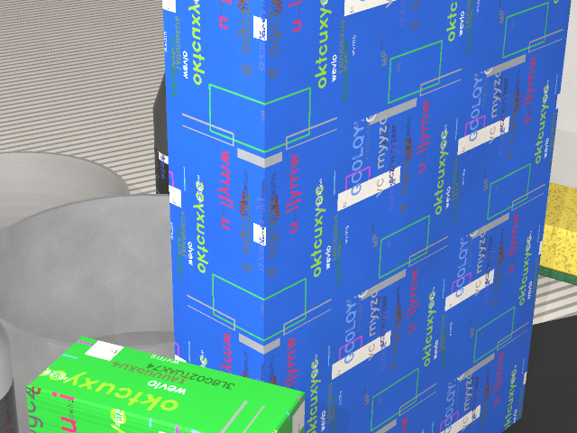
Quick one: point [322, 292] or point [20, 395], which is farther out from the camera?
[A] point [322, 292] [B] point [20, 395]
[B] point [20, 395]
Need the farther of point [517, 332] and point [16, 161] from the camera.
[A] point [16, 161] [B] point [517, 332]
[A] point [16, 161]
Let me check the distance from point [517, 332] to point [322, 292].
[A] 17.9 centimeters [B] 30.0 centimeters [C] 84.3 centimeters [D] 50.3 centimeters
[A] 17.9 centimeters
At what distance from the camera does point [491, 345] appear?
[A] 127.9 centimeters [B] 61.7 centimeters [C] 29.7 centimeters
[B] 61.7 centimeters
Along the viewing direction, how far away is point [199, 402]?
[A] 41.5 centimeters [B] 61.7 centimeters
[A] 41.5 centimeters
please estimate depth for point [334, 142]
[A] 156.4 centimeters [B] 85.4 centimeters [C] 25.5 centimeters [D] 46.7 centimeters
[D] 46.7 centimeters
